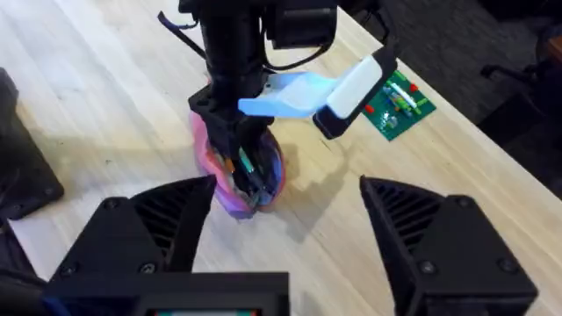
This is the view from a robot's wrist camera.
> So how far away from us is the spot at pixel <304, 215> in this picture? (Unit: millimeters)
Approximately 509 millimeters
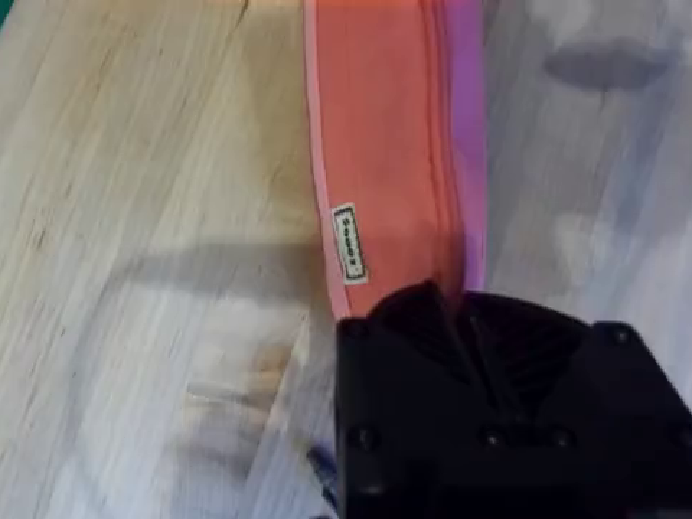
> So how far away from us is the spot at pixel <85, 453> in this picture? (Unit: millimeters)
Approximately 265 millimeters
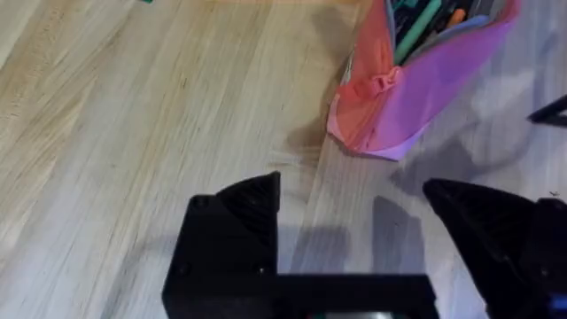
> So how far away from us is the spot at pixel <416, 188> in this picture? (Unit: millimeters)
Approximately 298 millimeters
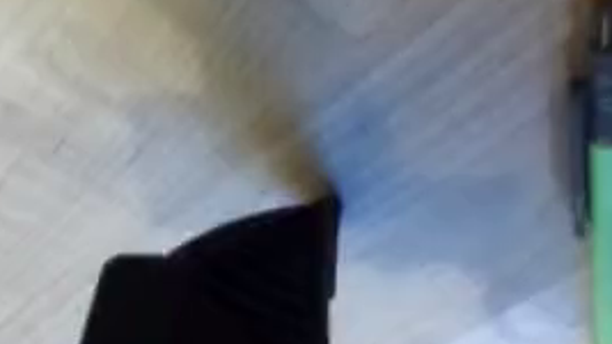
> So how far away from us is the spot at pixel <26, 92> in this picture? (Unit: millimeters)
Approximately 184 millimeters
